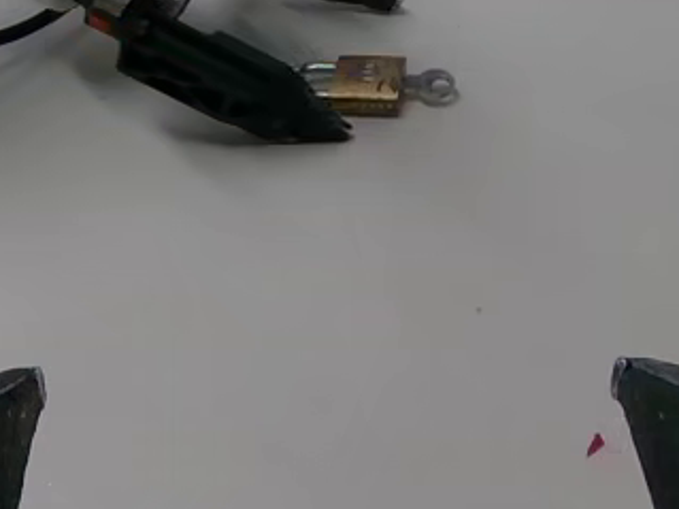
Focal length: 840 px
distance camera pixel (58, 37)
A rough figure will do. Write numbers in words.
three hundred twenty-two millimetres
distance camera pixel (50, 105)
A rough figure will do. Write numbers in words.
two hundred ninety-one millimetres
the camera and pixel (328, 13) more than 220 millimetres apart?
yep
Checking: how far is pixel (422, 86) from my camera right now? A rough figure will do. Write numbers in words.
two hundred eighty-three millimetres
Along the viewing direction, how far away is pixel (392, 67)? A rough figure will do. Write numbers in words.
two hundred eighty-five millimetres
